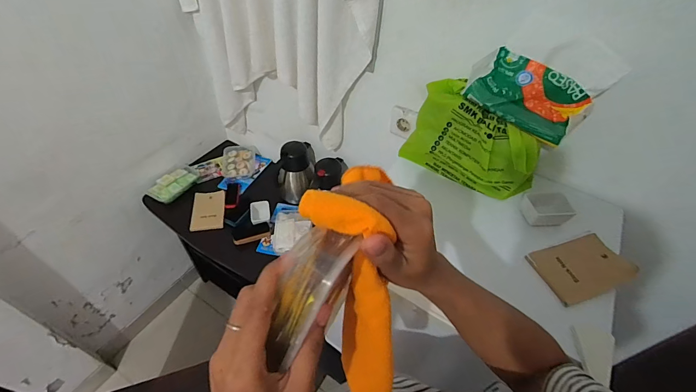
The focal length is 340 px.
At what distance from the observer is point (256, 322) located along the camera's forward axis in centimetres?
22.5

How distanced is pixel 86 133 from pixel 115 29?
0.31m

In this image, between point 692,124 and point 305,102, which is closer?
point 692,124

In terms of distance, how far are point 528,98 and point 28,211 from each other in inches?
49.00

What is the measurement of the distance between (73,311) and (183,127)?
2.358 feet

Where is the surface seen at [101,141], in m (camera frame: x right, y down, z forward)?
(-0.757, -0.167, 1.037)

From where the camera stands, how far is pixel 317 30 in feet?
2.59

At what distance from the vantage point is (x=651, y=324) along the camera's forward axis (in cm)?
94.7

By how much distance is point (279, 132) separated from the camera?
1.19 meters

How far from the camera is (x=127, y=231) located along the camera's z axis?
121.8 centimetres

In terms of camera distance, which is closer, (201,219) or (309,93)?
(309,93)

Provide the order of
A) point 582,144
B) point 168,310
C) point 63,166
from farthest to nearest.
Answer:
point 168,310
point 63,166
point 582,144

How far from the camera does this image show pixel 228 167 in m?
1.25

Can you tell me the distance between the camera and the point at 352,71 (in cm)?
84.1

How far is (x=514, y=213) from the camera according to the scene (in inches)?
27.16

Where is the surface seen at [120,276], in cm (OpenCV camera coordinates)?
(-84.8, 29.9, 125.9)

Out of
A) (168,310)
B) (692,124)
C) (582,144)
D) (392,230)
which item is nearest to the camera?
(392,230)

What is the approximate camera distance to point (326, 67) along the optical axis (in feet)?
2.77

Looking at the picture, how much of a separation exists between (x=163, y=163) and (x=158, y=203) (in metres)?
0.15

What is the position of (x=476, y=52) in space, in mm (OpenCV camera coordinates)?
(259, -289, 682)

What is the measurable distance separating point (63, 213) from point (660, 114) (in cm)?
144.8

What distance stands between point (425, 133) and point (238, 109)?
0.73 meters

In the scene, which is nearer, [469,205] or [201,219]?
[469,205]
